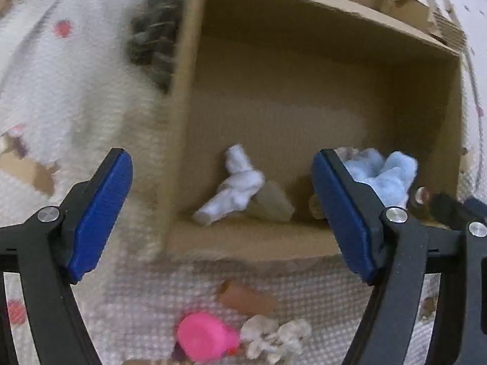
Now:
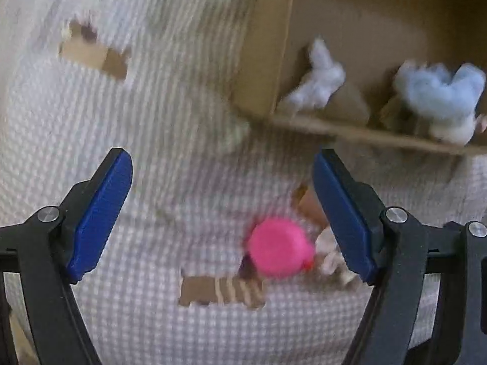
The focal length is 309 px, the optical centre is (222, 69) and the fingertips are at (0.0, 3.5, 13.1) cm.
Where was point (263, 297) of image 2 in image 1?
out of view
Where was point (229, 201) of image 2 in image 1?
[155, 299]
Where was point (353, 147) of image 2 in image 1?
[270, 252]
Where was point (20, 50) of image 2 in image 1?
out of view
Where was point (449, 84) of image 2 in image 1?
[376, 176]
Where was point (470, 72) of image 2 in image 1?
[401, 159]
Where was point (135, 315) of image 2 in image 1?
out of view
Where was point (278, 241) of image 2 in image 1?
[201, 335]
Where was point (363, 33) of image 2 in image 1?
[286, 128]
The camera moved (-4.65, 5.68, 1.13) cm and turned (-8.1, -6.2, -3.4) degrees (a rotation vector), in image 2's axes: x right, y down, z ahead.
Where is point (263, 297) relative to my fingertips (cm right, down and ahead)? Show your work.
Match in image 1: out of view, so can't triangulate
Depth ≈ 17.9 cm
Right of the camera ≈ 3.0 cm
Down from the camera ≈ 16.6 cm
From the fingertips = (right, down, depth) - fingertips = (3.0, 16.6, 17.9) - (0.0, 3.5, 13.1) = (3.0, 13.1, 4.8) cm
Is that point where the fingertips would close? no
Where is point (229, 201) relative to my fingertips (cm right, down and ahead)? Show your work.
Match in image 1: (155, 299)
Lens distortion: too large to triangulate
Depth ≈ 21.3 cm
Right of the camera ≈ 0.5 cm
Down from the camera ≈ 9.6 cm
From the fingertips = (right, down, depth) - fingertips = (0.5, 9.6, 21.3) - (0.0, 3.5, 13.1) = (0.5, 6.1, 8.2) cm
Is that point where the fingertips would close? no
